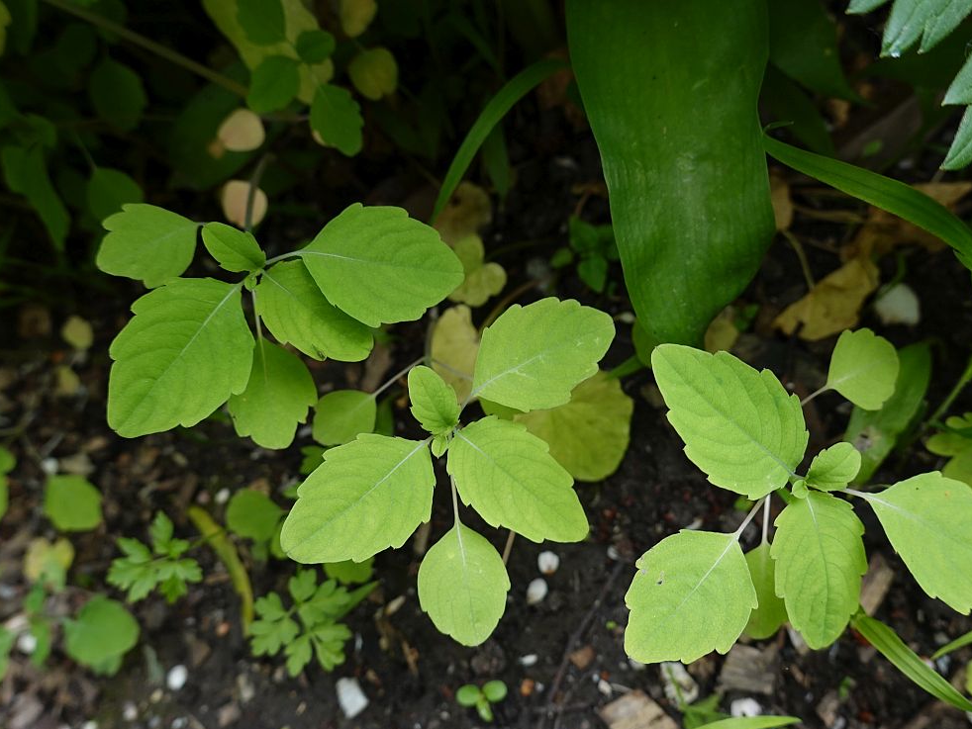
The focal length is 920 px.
The estimated width of the yellowing leaf at (830, 302) is 0.7 in.
The real-world length of the yellowing leaf at (830, 302) comes to approximately 1.4 in.
In camera coordinates, the young seedling plant at (810, 522) has a depth of 8.0 in.
